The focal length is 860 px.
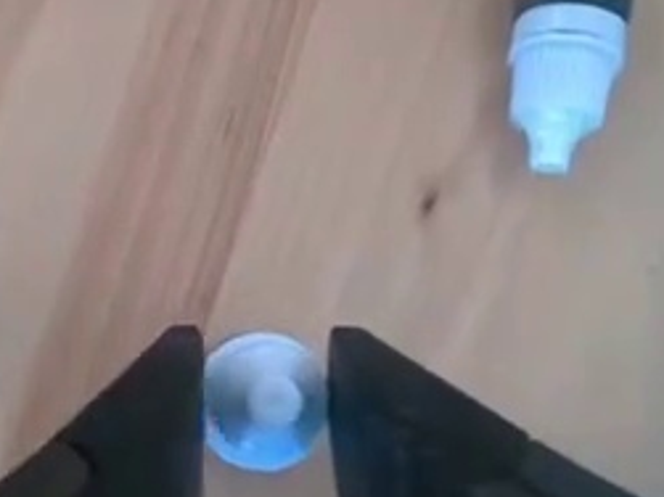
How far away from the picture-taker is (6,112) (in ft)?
0.46

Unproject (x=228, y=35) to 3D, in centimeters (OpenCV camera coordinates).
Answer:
(-1.8, -3.7, 14.9)

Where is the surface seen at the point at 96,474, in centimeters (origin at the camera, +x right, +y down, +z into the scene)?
(-1.8, 1.8, 6.4)

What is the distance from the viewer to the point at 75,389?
0.13 meters

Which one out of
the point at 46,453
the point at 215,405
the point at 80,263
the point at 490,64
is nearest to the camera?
the point at 46,453

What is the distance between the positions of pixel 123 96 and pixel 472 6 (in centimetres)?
6.5

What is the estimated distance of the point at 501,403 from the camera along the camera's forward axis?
5.83 inches

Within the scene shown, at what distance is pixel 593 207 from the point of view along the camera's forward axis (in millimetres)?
157

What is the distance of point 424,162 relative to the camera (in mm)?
152

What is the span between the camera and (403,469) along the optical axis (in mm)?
82

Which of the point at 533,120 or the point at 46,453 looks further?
the point at 533,120

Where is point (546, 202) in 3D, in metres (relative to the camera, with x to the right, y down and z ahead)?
(0.036, -0.008, 0.156)

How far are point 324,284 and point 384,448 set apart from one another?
61 mm

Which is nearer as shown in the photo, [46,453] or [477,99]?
[46,453]

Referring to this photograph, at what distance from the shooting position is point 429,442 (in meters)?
0.08

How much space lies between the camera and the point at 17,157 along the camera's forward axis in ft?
0.45

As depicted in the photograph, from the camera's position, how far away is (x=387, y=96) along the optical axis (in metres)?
0.15

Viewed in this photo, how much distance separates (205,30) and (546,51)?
5.6 cm

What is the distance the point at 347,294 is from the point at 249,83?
0.132ft

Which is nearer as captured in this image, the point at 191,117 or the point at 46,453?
the point at 46,453

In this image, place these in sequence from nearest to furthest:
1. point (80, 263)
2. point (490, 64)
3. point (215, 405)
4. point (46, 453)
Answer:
point (46, 453)
point (215, 405)
point (80, 263)
point (490, 64)
